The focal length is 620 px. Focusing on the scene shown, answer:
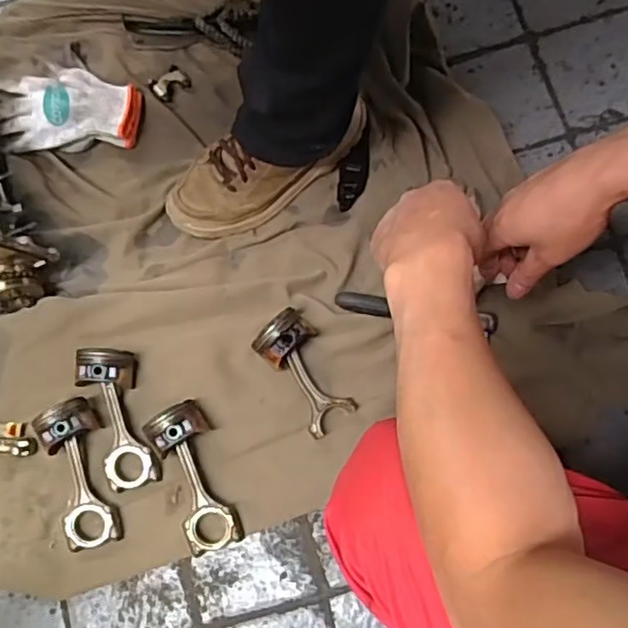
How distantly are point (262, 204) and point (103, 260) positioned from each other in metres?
0.224

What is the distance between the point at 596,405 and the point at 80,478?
0.603 metres

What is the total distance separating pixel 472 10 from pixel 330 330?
473mm

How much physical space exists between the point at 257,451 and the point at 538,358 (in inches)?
13.41

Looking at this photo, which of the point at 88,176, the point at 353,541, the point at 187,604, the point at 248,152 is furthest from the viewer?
the point at 88,176

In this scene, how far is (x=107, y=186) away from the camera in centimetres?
85.2

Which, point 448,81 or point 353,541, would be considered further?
point 448,81

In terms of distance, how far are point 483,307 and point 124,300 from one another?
1.455 feet

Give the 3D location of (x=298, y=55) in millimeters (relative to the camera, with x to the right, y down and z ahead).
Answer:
(-16, -238, 610)

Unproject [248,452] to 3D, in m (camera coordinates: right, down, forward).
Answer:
(-0.080, 0.169, 0.739)

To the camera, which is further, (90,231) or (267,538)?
(90,231)

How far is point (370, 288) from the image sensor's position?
784mm

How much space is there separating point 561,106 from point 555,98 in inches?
0.52

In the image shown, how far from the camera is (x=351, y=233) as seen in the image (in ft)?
2.666

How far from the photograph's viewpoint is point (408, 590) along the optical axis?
1.349 feet

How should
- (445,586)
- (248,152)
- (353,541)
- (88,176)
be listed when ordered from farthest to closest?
(88,176) > (248,152) > (353,541) > (445,586)

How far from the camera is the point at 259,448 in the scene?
0.739 m

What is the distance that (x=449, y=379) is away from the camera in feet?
1.299

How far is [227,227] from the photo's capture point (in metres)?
0.809

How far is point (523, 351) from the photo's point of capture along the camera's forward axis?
721 mm

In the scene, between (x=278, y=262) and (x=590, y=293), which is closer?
(x=590, y=293)

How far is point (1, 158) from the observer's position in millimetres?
837

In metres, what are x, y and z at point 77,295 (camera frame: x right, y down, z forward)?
(-0.306, -0.023, 0.794)
